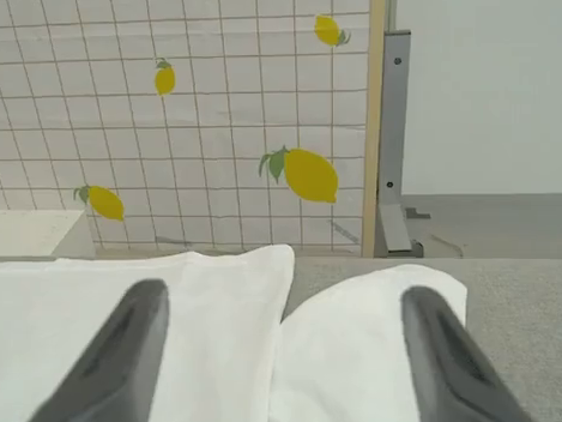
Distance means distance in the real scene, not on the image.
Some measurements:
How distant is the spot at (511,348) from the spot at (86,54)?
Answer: approx. 28.6 inches
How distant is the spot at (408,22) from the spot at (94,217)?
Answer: approx. 23.6 inches
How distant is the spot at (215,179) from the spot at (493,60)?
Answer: approx. 19.3 inches
